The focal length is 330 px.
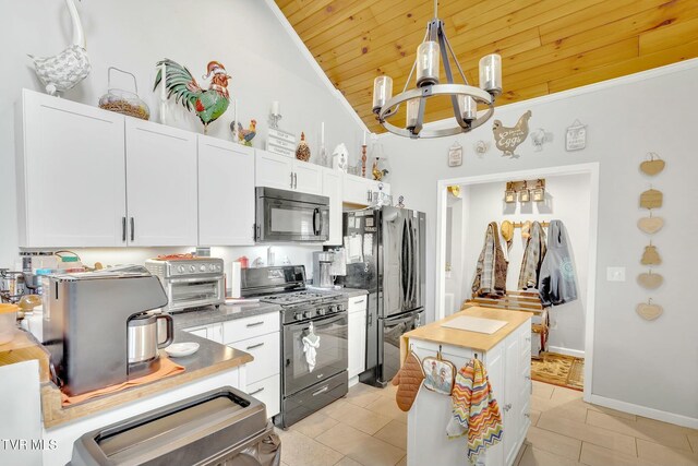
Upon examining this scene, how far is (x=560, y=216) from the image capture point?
4336 millimetres

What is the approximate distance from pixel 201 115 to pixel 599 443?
375cm

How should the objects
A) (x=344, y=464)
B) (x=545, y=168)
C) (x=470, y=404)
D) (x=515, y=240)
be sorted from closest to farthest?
(x=470, y=404) < (x=344, y=464) < (x=545, y=168) < (x=515, y=240)

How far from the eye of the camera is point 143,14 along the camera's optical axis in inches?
94.0

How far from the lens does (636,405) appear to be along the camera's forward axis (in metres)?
2.79

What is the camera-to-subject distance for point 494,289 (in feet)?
15.3

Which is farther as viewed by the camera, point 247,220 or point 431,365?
point 247,220

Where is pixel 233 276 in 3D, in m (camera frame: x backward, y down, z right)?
(-2.74, 0.36, -0.94)

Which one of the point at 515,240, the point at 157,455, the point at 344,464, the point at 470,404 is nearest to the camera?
the point at 157,455

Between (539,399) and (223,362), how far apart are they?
3.00m

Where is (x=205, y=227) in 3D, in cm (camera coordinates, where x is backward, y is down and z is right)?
(-242, -4, -104)

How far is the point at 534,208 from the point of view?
14.8 ft

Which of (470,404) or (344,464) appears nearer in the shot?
(470,404)

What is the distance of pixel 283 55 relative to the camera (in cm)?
338

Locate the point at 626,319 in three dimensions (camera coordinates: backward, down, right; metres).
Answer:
(-2.83, 0.73, 2.35)

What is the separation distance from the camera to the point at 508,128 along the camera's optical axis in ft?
11.2

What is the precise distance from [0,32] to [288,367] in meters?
2.65

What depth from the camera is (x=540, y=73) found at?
9.88 ft

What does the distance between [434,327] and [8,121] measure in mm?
2700

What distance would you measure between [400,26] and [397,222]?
179cm

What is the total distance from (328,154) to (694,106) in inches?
125

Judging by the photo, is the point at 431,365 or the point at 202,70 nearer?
the point at 431,365

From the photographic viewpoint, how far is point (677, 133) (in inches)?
104
